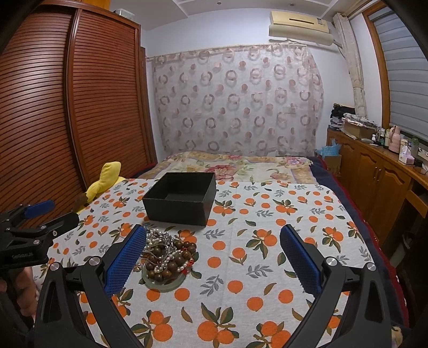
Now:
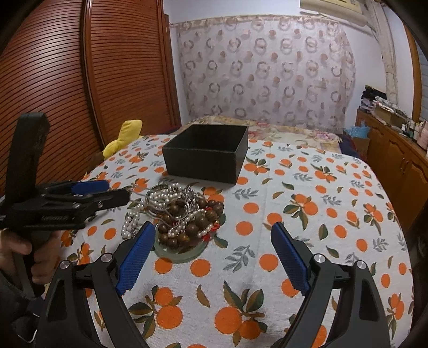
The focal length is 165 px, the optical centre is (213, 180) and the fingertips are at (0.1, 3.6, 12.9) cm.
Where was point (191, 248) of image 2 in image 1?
[173, 280]
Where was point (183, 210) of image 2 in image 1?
[164, 251]
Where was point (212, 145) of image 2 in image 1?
[185, 190]
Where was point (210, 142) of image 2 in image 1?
[183, 188]
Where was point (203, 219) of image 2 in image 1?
[180, 258]
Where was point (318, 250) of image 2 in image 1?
[277, 273]
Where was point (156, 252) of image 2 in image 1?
[146, 285]
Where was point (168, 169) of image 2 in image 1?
[148, 215]
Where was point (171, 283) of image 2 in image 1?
[161, 307]
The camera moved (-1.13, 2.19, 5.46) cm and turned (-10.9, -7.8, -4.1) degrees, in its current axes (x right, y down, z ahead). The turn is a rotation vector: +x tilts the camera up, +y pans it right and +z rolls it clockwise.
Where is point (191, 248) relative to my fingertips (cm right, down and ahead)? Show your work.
In image 1: (173, 280)
Lens distortion: too large to triangulate
Depth by eye ≈ 17.5 cm
Right of the camera ≈ -2.5 cm
Down from the camera ≈ 7.7 cm
Offset = (right, down, depth) − fingertips = (-2.5, 7.7, 17.5) − (0.1, 3.6, 12.9) = (-2.6, 4.1, 4.6) cm
If I closed now, would that point be between the fingertips? no
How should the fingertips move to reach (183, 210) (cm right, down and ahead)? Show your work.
In image 1: (164, 251)
Lens distortion: too large to triangulate
Depth by eye ≈ 19.3 cm
Right of the camera = (x − centre x) × depth / focal length = (183 − 213) × 19.3 / 165 = -3.5 cm
Down from the camera = (y − centre y) × depth / focal length = (210 − 180) × 19.3 / 165 = 3.5 cm
Offset = (right, down, depth) − fingertips = (-3.5, 3.5, 19.3) − (0.1, 3.6, 12.9) = (-3.6, -0.1, 6.4) cm
If I closed now, would that point be between the fingertips? no
